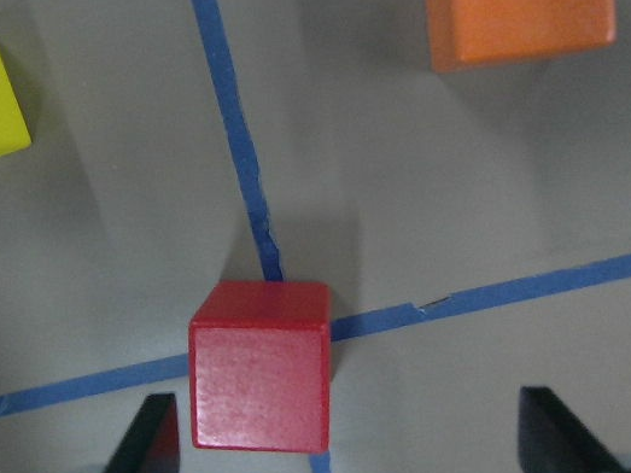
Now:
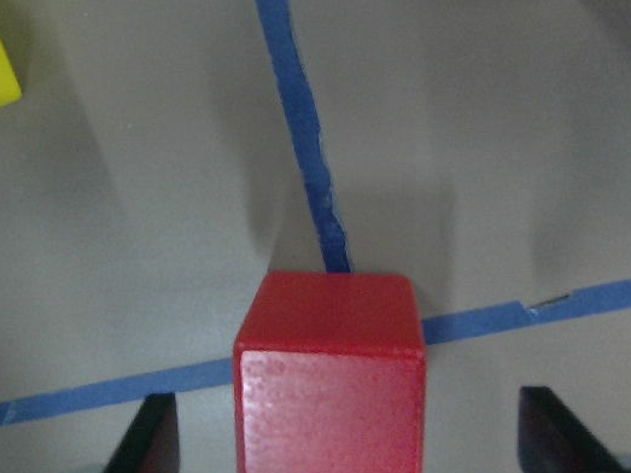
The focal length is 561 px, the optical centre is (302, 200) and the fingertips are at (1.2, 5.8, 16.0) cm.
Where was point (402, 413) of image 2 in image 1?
[313, 371]
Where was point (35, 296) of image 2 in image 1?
[31, 304]
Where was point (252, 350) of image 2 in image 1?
[202, 327]
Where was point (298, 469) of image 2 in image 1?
[237, 420]
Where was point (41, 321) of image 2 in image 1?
[35, 325]
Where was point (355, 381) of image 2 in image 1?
[277, 348]
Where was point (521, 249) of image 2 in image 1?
[411, 262]
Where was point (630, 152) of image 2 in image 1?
[483, 191]
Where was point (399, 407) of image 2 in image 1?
[311, 367]
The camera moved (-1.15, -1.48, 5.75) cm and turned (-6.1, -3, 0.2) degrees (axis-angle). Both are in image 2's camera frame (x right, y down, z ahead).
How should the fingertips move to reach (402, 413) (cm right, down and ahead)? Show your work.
Match in image 1: (313, 371)
Lens distortion: small
Without the rotation = (313, 371) rotated by (6.1, 3, -0.2) degrees = (342, 308)
Disparity in y = 308 − 413 = -105 px
Pixels from centre = 308 − 200 = 108 px
Depth = (focal length × move down − pixels from centre × move ahead) / disparity = (561 × (-1.48) − 108 × 5.75) / (-105) = (-830.28 − 621) / (-105) = -1451.28 / (-105) = 13.8 cm
Right of the camera = (x − centre x) × depth / focal length = (402 − 302) × 13.8 / 561 = 2.5 cm
Down from the camera = (y − centre y) × depth / focal length = (413 − 200) × 13.8 / 561 = 5.2 cm
Offset = (right, down, depth) − fingertips = (2.5, 5.2, 13.8) − (1.2, 5.8, 16.0) = (1.3, -0.6, -2.2) cm
Would closing now pinch that exact spot? yes
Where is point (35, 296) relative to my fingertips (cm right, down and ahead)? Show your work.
Match in image 1: (31, 304)
Lens distortion: small
Without the rotation = (31, 304) rotated by (6.1, 3, -0.2) degrees = (70, 242)
Disparity in y = 242 − 296 = -54 px
Pixels from centre = 242 − 200 = 42 px
Depth = (focal length × move down − pixels from centre × move ahead) / disparity = (561 × (-1.48) − 42 × 5.75) / (-54) = (-830.28 − 241.5) / (-54) = -1071.78 / (-54) = 19.8 cm
Right of the camera = (x − centre x) × depth / focal length = (35 − 302) × 19.8 / 561 = -9.4 cm
Down from the camera = (y − centre y) × depth / focal length = (296 − 200) × 19.8 / 561 = 3.4 cm
Offset = (right, down, depth) − fingertips = (-9.4, 3.4, 19.8) − (1.2, 5.8, 16.0) = (-10.6, -2.4, 3.8) cm
Would closing now pinch that exact spot? no
